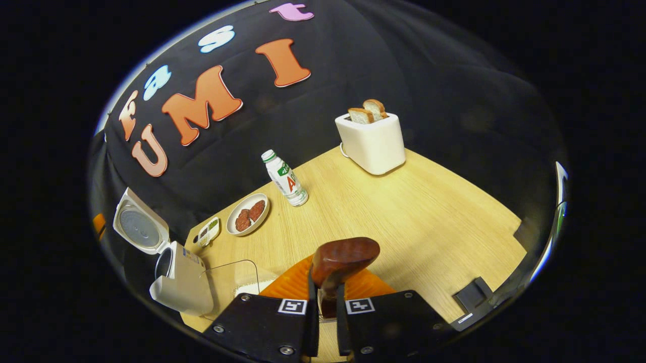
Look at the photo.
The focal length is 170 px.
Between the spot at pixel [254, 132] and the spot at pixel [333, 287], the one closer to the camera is the spot at pixel [333, 287].
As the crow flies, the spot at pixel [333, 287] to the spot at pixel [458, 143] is 32.3 inches.
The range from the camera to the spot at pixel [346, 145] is 20.1 inches.
